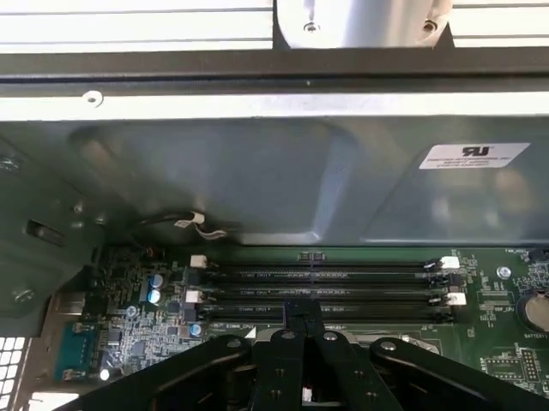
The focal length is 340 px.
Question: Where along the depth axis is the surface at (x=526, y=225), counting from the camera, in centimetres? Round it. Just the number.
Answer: 18

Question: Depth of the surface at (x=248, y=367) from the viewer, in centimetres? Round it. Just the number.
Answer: 10

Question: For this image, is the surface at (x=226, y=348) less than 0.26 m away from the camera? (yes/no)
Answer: yes

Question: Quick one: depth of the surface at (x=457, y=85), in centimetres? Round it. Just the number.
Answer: 7

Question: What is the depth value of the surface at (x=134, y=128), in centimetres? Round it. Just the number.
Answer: 10

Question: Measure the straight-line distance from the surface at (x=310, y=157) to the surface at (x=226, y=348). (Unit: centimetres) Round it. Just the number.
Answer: 7

